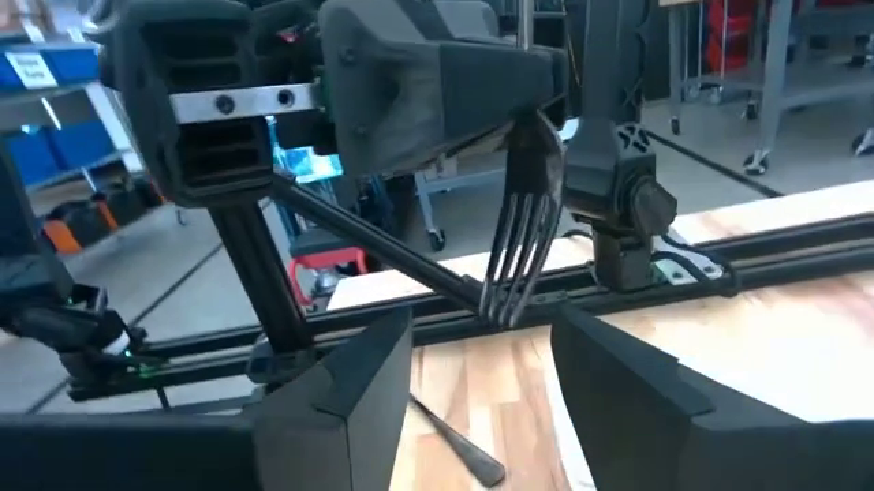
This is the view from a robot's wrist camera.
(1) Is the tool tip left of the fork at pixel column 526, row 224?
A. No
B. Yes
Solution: B
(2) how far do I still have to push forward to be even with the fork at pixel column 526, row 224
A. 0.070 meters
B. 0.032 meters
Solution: A
